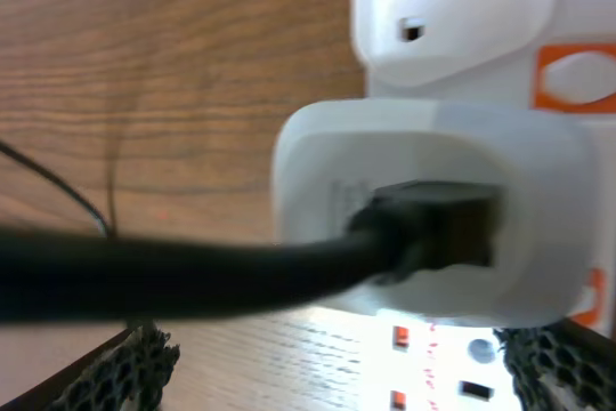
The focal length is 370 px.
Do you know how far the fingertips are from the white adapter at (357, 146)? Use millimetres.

51 millimetres

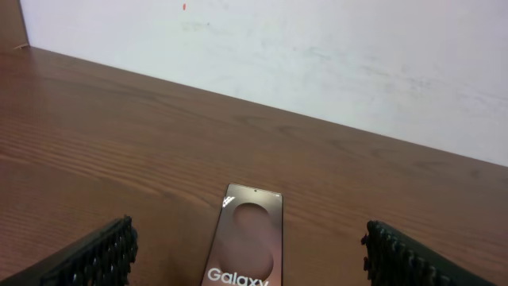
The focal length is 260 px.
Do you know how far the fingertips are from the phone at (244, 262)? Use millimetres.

182 millimetres

